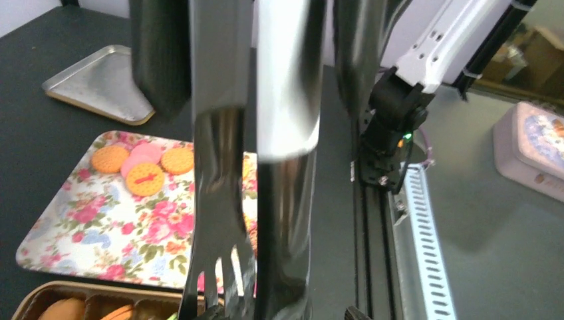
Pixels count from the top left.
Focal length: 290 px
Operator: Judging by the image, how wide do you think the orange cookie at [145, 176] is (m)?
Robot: 0.049
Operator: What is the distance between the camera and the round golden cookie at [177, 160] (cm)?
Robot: 42.5
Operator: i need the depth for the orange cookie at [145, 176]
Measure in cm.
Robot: 39.3
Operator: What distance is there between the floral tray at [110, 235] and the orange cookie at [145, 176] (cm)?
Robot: 8.5
